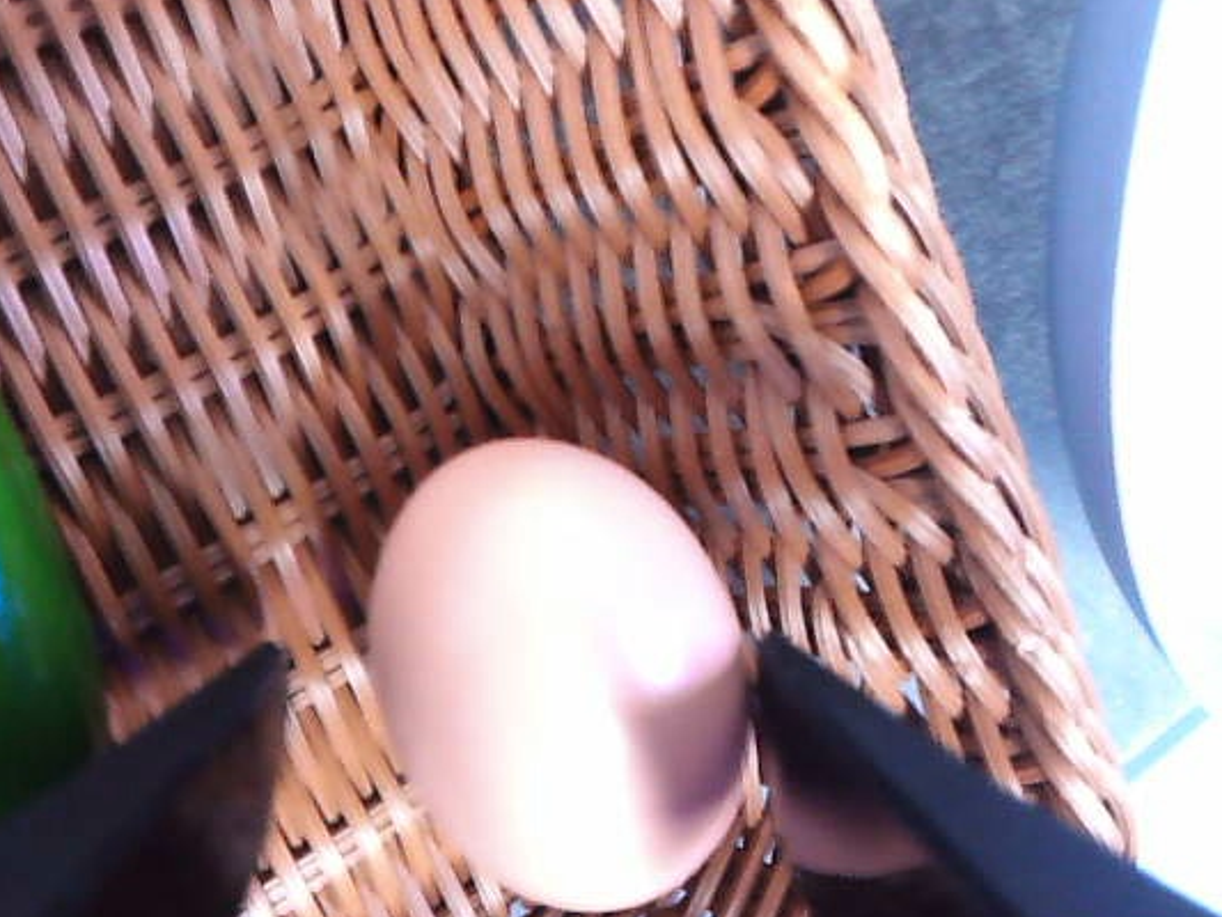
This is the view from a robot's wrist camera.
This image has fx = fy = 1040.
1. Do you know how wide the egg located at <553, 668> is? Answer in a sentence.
The estimated width of the egg located at <553, 668> is 4.3 cm.
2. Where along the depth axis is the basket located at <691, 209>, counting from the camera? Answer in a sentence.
The basket located at <691, 209> is at a depth of 11.7 cm.
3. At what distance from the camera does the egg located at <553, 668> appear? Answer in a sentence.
The distance between the lens and the egg located at <553, 668> is 11.2 cm.
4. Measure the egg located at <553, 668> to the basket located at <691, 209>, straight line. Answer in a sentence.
The segment joining the egg located at <553, 668> and the basket located at <691, 209> has a length of 5.3 cm.
